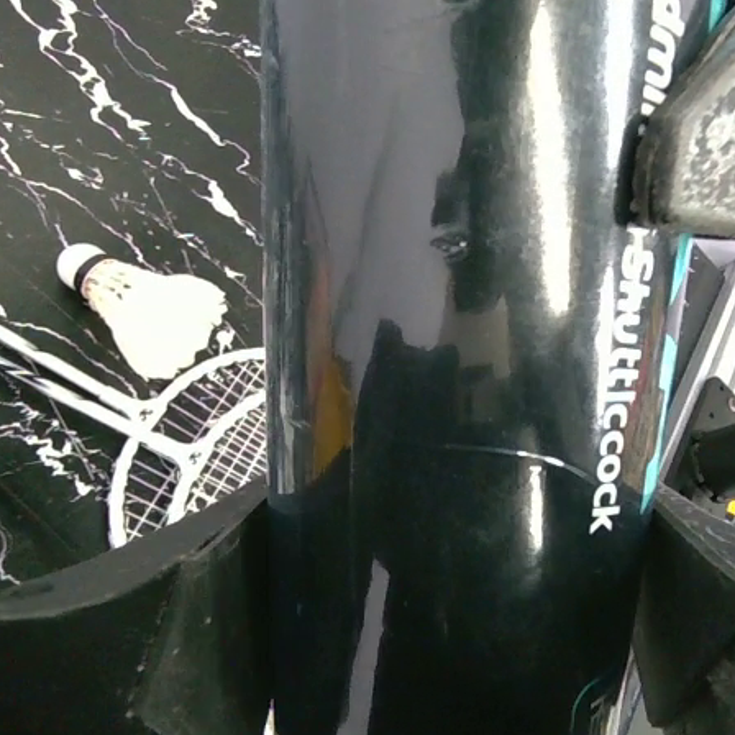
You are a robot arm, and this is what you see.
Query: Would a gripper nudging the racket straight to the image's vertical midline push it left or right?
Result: Right.
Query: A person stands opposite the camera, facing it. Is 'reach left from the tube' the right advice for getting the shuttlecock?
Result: No.
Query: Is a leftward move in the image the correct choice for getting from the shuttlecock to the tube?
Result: No.
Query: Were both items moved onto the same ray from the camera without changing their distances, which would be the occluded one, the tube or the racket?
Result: The racket.
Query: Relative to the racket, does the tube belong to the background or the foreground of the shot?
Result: The foreground.
